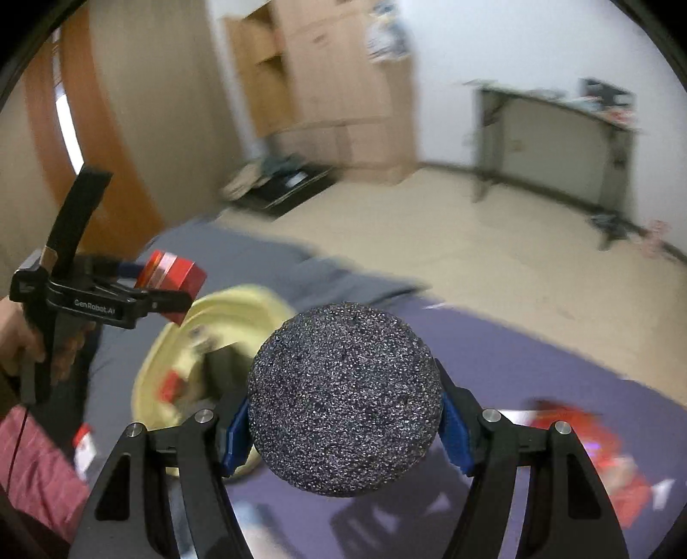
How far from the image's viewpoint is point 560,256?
87.3 cm

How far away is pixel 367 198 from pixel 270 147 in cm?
113.1

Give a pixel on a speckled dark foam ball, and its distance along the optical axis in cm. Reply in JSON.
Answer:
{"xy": [345, 397], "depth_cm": 8.1}

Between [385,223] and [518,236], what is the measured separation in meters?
0.64

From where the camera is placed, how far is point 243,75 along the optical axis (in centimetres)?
134.7

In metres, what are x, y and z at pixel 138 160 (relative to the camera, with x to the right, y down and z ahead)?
(-1.331, -0.866, 1.178)

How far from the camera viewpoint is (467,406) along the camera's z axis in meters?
0.08

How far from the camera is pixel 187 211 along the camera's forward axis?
5.459 ft

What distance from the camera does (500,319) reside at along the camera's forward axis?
0.76 meters

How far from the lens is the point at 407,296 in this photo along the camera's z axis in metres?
0.30

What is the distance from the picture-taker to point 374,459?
0.07m

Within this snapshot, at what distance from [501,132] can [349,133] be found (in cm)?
99.2

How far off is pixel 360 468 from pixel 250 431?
4.0 cm

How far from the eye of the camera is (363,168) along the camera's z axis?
1650mm

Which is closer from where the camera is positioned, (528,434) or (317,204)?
(528,434)

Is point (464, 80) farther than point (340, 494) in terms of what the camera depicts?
Yes

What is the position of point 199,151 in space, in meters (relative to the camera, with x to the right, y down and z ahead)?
(-1.046, -1.041, 1.536)

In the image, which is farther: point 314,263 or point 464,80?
point 464,80
